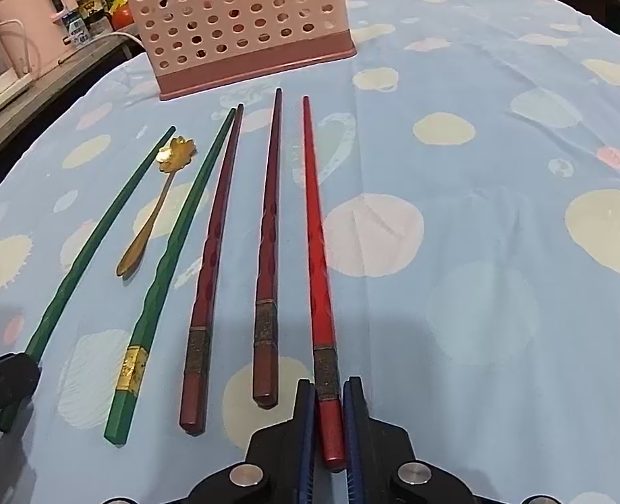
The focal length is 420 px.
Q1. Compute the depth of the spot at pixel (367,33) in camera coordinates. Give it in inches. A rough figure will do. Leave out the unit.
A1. 15

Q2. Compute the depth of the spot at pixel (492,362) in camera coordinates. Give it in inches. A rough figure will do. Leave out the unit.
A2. 5

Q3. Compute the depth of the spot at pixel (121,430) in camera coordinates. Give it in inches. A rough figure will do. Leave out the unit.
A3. 5

